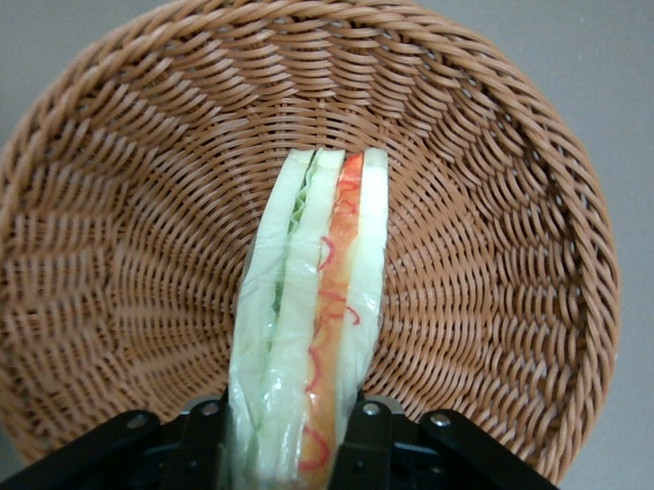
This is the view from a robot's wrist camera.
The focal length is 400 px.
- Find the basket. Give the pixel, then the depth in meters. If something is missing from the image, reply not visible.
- x=491, y=204, 0.205 meters
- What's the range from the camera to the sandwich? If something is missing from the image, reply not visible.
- Relative to the camera, the sandwich sits at a depth of 0.130 meters.
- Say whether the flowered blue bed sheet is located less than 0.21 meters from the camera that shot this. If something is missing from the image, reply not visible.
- not visible
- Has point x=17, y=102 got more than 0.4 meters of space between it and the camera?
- no
